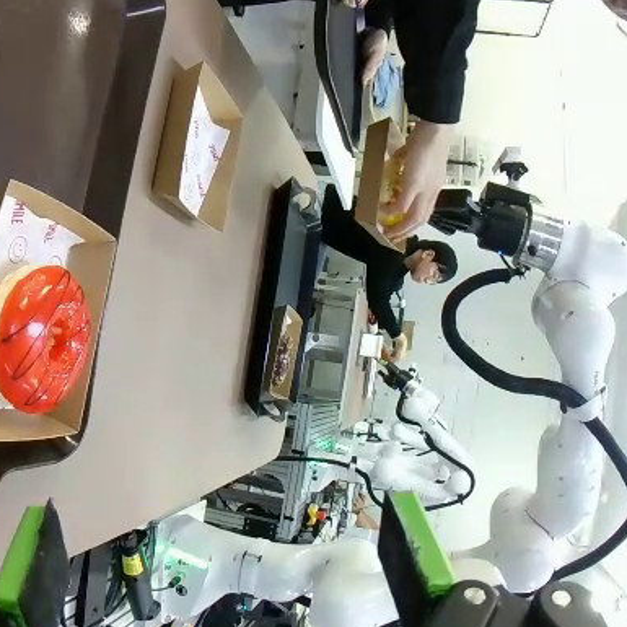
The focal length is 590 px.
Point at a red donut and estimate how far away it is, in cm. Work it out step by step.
Position in the image: (33, 328)
Edges: (33, 266), (33, 412)
Apparent span = 412 - 266 = 146 px
Real span ~ 9.1 cm
Depth = focal length * real span / apparent span = 590 * 9.1 / 146 = 36.8 cm
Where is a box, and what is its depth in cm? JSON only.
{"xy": [92, 258], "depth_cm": 40.9}
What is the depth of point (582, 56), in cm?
325.8
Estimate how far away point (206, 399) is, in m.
0.746
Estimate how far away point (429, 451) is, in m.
2.586
